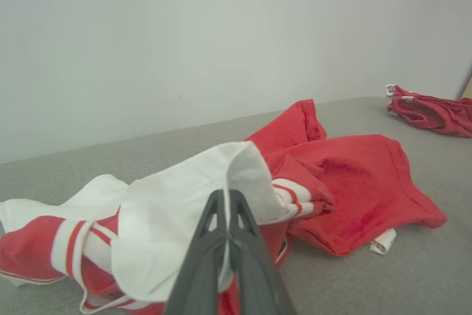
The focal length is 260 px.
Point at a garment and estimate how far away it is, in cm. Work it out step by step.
Location: (444, 116)
Edge pixels: (436, 132), (442, 99)
Size in the image = sqrt((442 - 436)**2 + (132 - 99)**2) = 34 px
Real size ~ 5.7 cm
Depth = focal length * real size / size in the image = 260 * 5.7 / 34 = 43.6 cm
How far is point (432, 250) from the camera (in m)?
0.240
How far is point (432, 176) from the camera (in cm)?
32.6
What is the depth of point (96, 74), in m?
0.505
